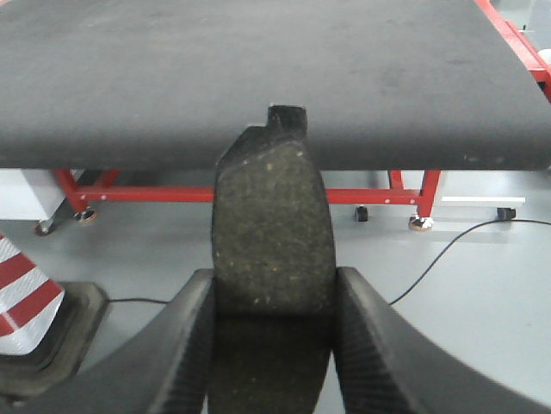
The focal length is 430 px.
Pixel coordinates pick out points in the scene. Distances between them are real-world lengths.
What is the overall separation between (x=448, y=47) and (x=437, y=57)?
1.43 inches

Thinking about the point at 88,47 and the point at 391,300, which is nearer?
the point at 88,47

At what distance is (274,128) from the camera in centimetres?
12.6

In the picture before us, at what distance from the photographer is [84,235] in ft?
5.552

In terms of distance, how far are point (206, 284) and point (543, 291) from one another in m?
1.549

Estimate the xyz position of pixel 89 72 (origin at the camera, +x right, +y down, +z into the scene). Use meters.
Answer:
(-0.360, -0.238, 0.837)

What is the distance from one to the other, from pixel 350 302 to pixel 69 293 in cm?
149.9

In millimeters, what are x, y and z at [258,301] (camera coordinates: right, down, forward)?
(-4, 29, 115)

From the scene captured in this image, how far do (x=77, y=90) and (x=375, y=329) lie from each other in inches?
32.61

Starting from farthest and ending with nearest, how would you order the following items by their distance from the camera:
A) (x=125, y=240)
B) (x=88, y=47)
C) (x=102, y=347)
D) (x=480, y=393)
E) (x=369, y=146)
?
(x=125, y=240) > (x=102, y=347) > (x=88, y=47) > (x=369, y=146) > (x=480, y=393)

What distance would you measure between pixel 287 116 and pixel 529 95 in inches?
24.83

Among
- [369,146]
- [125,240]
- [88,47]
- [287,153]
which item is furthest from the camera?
[125,240]

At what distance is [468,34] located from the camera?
775mm

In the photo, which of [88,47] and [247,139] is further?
[88,47]

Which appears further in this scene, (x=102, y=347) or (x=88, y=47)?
(x=102, y=347)

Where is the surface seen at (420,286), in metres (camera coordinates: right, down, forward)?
(0.478, 0.304, 1.400)

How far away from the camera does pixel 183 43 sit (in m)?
0.885

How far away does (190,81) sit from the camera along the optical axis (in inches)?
30.36

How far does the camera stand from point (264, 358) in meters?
0.118

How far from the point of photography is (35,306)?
3.965ft

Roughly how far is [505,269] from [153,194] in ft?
4.204

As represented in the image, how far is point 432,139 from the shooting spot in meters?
0.604

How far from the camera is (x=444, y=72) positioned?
69.6cm
